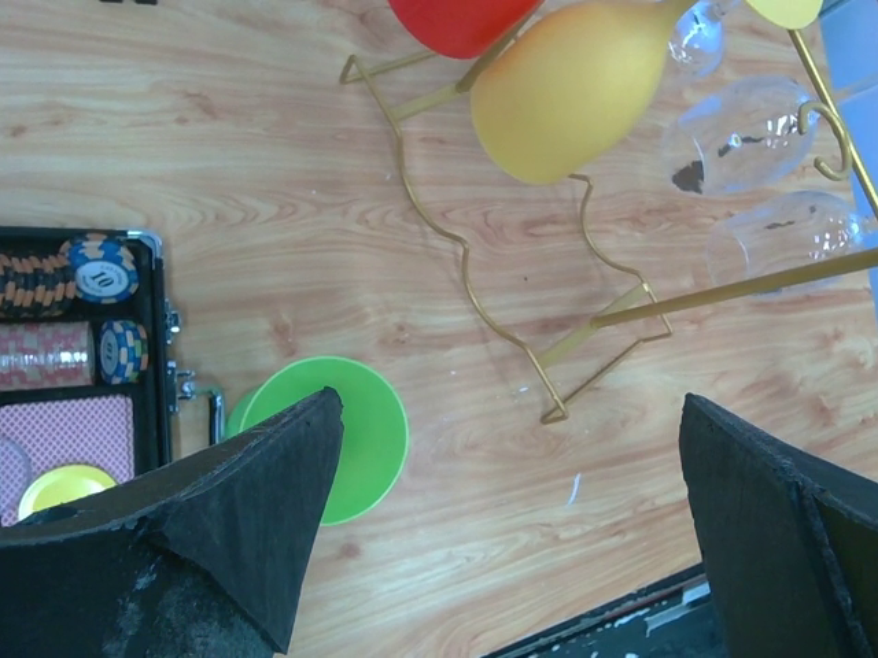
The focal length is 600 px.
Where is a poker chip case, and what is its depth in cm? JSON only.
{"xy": [84, 383], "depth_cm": 35.3}
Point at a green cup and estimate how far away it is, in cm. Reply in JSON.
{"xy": [375, 446], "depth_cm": 31.7}
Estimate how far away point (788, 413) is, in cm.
70.9
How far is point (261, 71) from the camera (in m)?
0.460
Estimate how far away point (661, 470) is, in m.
0.604
